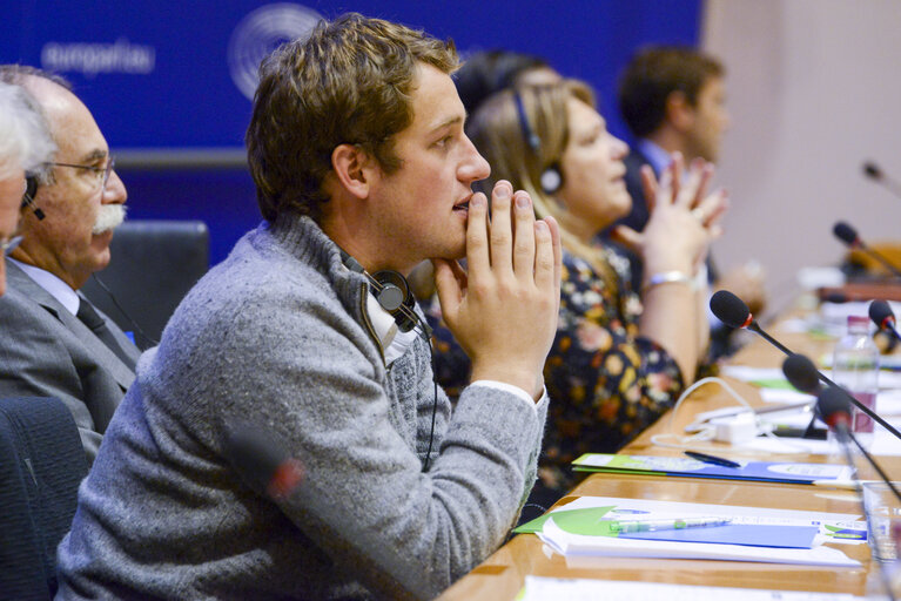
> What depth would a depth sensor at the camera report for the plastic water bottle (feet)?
7.1
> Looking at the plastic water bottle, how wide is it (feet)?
0.2
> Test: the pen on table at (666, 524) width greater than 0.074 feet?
nope
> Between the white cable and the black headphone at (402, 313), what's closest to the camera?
black headphone
